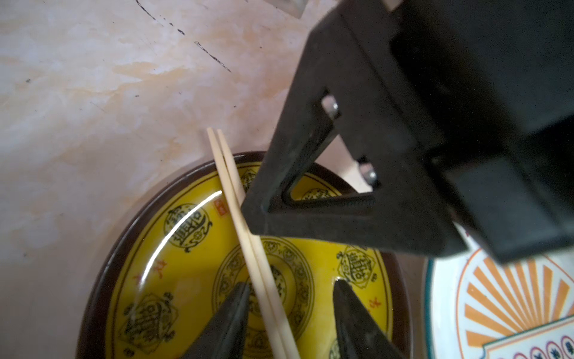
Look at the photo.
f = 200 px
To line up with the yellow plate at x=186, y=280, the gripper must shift left.
